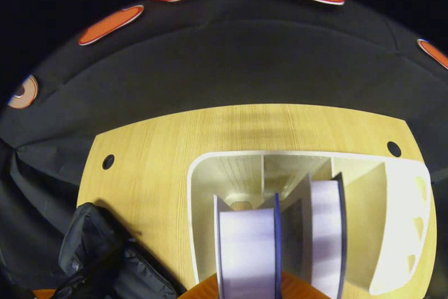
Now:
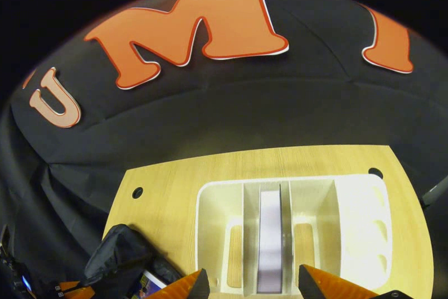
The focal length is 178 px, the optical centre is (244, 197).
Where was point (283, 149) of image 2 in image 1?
[291, 108]
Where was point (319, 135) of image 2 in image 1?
[338, 98]
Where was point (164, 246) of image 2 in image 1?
[141, 230]
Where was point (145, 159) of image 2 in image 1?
[117, 121]
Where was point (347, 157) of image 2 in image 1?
[363, 127]
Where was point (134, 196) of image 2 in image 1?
[104, 166]
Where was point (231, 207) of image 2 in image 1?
[233, 183]
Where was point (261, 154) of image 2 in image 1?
[262, 111]
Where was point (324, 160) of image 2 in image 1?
[338, 127]
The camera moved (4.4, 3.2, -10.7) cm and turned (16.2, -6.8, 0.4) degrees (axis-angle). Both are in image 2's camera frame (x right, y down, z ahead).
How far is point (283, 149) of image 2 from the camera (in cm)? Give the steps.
Match in image 1: (291, 108)
Lens distortion: too large to triangulate
Depth ≈ 56.1 cm
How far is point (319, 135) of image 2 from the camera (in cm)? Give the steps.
Match in image 1: (338, 98)
Lens distortion: too large to triangulate
Depth ≈ 46.8 cm
